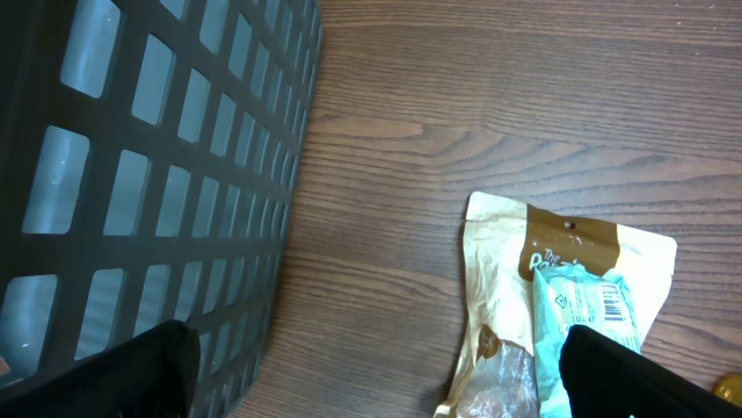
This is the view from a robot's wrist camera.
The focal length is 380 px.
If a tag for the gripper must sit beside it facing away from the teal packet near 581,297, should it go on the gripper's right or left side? left
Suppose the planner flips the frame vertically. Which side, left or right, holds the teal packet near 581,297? right
